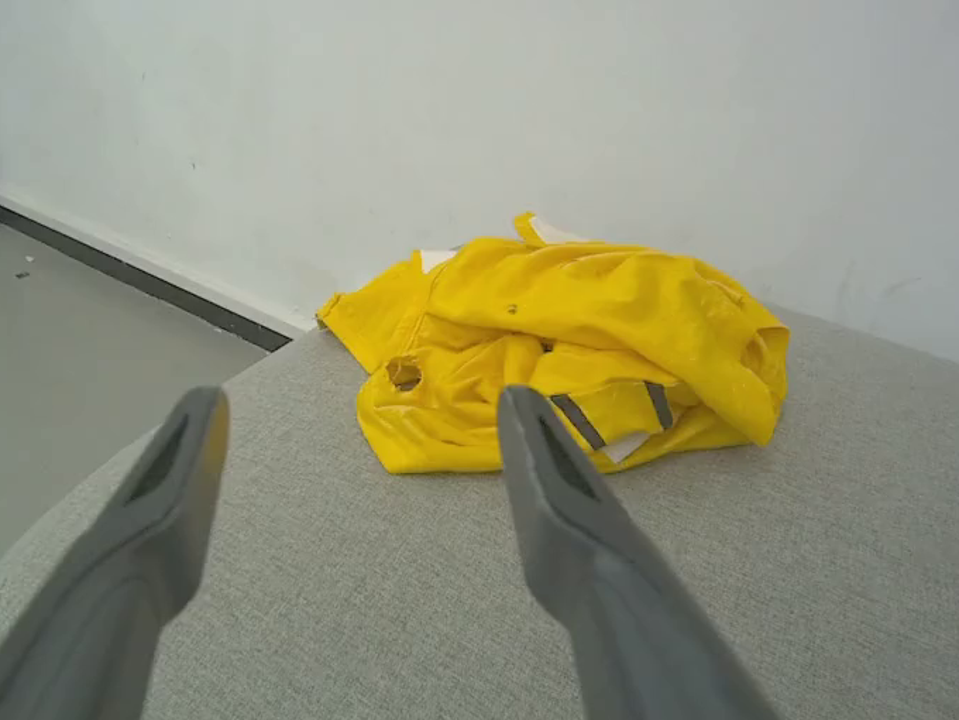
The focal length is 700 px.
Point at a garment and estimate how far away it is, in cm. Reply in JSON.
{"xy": [607, 324], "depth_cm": 29.8}
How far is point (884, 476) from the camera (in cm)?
30.9
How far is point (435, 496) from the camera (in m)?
0.300
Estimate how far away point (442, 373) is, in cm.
34.3
